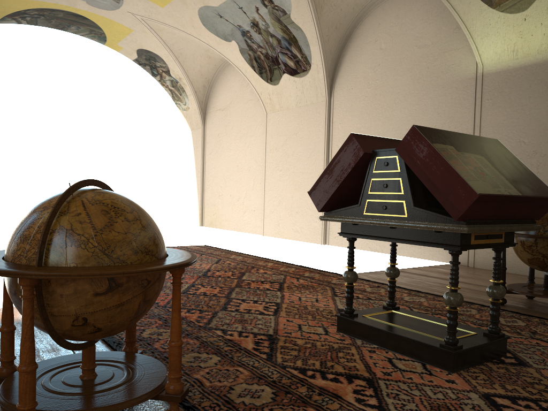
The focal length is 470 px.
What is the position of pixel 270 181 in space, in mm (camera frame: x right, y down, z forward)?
(-118, -1126, 16038)

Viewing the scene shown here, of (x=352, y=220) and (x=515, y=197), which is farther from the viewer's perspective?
(x=352, y=220)

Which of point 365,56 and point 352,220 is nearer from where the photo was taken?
point 352,220

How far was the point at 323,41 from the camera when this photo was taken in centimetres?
1287

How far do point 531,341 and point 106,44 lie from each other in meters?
18.9

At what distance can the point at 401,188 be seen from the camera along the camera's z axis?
13.1 ft

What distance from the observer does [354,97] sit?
42.5 feet

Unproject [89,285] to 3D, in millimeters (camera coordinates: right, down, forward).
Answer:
(-955, 364, 2450)

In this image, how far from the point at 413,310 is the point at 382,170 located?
2392 mm

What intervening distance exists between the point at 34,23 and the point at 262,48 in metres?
9.14

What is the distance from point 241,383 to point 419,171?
82.4 inches

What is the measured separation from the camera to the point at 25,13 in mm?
16311

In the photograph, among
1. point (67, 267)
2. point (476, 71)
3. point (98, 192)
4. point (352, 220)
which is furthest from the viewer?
point (476, 71)

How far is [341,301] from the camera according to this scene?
6203 mm

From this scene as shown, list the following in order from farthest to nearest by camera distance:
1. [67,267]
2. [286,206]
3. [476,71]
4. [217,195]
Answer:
[217,195] > [286,206] > [476,71] > [67,267]

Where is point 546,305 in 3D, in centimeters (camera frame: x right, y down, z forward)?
(368, 123, 641)

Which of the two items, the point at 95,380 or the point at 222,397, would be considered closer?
the point at 95,380

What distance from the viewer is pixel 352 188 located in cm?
459

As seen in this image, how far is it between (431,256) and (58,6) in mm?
14209

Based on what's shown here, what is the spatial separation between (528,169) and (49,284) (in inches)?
155

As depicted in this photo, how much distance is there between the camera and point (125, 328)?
109 inches

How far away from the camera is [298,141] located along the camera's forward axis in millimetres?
14818

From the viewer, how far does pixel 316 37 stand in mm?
12770
